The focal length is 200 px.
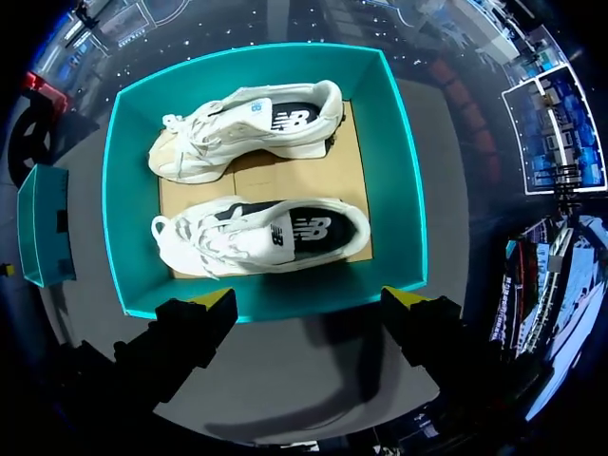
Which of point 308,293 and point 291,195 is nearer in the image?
point 308,293

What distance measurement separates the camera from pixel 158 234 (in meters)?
0.234

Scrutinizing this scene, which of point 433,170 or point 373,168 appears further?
point 433,170

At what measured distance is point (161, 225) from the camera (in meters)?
0.251

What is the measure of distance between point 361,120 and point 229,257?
27.7 centimetres

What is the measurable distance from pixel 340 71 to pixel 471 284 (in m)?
0.557

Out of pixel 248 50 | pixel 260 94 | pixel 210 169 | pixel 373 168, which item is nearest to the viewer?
pixel 248 50

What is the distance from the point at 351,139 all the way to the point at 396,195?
14.1 cm

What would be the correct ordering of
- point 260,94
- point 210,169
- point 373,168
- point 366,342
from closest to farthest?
point 260,94, point 210,169, point 373,168, point 366,342

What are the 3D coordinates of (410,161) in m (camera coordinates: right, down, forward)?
(0.111, -0.061, 0.192)

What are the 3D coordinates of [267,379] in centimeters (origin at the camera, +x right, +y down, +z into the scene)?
(-8.4, 33.1, 31.0)

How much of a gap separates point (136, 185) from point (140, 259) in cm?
10.7

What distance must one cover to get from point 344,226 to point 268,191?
0.416ft

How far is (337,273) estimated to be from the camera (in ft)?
0.894

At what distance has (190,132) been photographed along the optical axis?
19.8 cm

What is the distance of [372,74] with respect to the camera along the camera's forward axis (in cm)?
21.7

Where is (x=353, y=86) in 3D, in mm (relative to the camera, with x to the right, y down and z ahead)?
(73, -212, 270)

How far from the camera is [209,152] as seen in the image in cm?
21.5

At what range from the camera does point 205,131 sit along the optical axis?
19.8 cm

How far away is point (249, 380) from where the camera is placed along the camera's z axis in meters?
0.305

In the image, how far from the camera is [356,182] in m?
0.320

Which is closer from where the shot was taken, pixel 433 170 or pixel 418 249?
pixel 418 249

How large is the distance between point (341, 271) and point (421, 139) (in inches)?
12.29
